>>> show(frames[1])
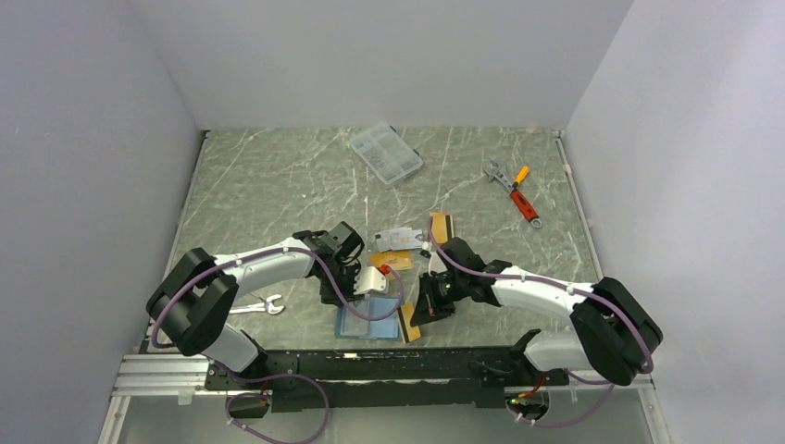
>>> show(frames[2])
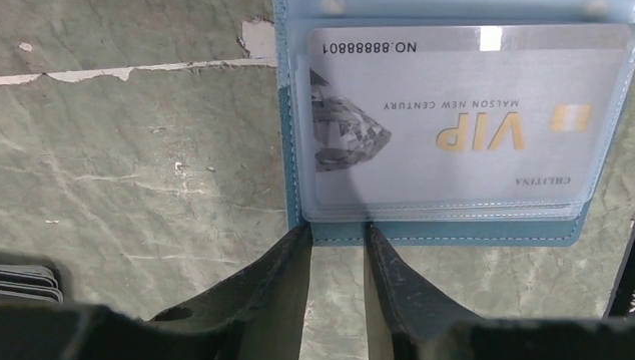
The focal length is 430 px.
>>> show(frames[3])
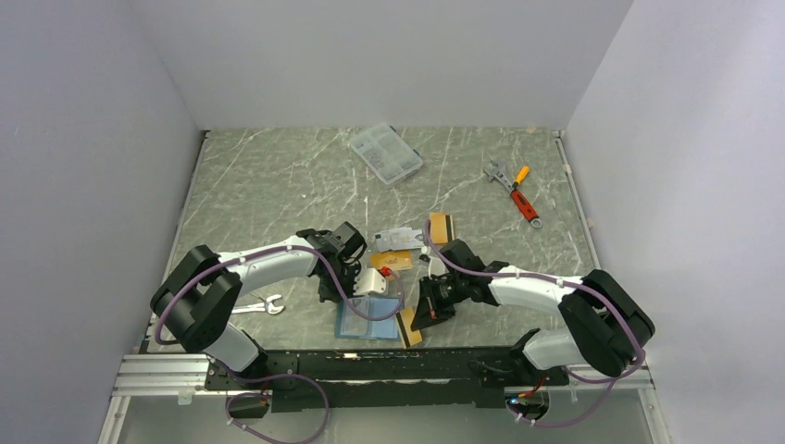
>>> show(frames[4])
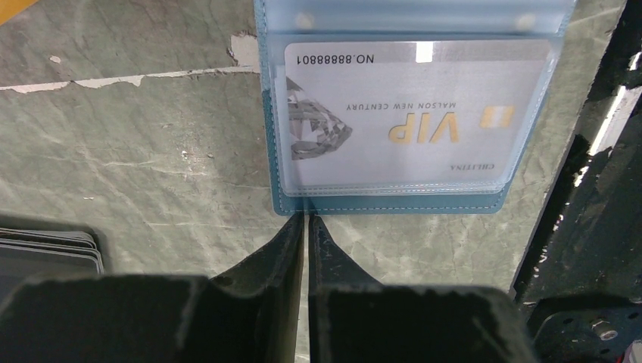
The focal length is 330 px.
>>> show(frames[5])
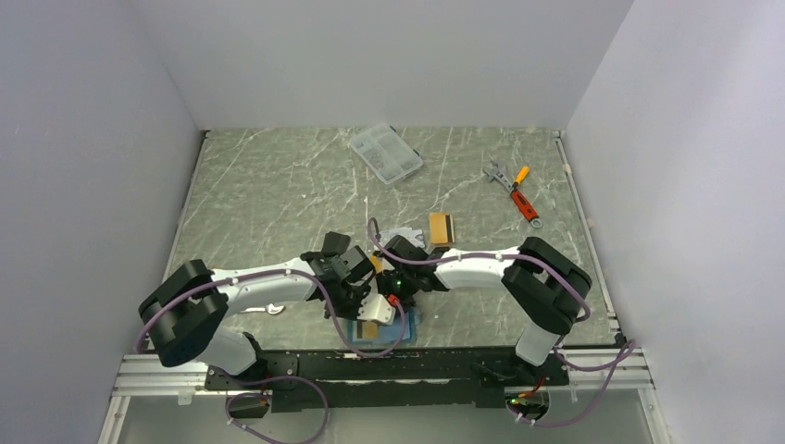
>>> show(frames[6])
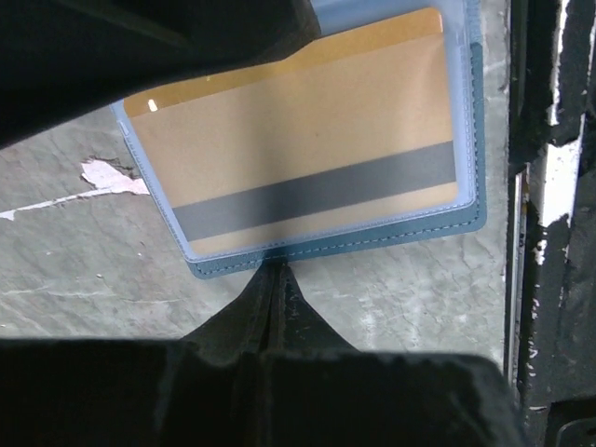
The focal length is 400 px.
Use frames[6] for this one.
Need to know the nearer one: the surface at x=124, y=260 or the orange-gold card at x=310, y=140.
the orange-gold card at x=310, y=140
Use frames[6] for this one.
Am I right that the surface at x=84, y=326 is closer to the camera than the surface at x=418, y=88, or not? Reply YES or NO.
NO
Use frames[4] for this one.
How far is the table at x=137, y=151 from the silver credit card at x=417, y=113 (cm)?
10.9 centimeters
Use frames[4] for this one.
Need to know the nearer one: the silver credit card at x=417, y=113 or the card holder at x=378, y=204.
the silver credit card
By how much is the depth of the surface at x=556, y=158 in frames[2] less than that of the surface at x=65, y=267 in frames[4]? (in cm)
2.2 centimeters
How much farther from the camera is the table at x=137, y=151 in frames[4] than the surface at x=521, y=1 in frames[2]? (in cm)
2.1 centimeters
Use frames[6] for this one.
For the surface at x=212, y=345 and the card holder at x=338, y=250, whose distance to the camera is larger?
the card holder at x=338, y=250
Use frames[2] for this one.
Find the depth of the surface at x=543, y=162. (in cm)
12.8 centimeters
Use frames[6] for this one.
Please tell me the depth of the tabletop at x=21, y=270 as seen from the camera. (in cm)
15.5 centimeters
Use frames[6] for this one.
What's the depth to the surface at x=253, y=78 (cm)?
10.8 centimeters
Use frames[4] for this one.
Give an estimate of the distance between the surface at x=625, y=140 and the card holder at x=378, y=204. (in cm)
11.0 centimeters
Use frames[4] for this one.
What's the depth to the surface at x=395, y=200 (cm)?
14.0 centimeters
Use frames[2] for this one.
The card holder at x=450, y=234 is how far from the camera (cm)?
14.7 centimeters
